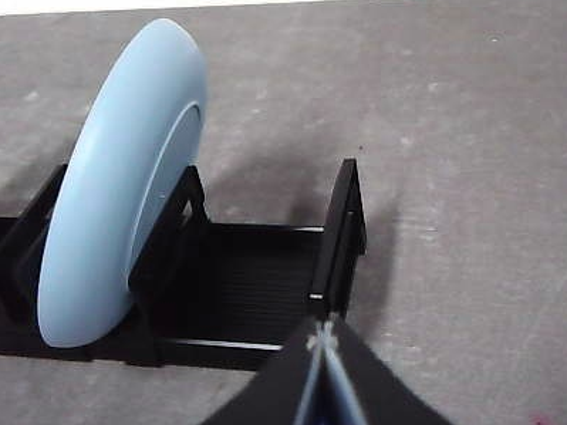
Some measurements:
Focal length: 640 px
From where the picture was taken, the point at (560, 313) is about 0.383 meters away.
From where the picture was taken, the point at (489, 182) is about 0.480 meters away.
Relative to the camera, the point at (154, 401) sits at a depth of 0.393 meters.
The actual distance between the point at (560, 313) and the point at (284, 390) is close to 0.335 meters.
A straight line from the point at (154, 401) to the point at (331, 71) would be 0.376 meters long.
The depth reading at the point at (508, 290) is 0.404 meters.
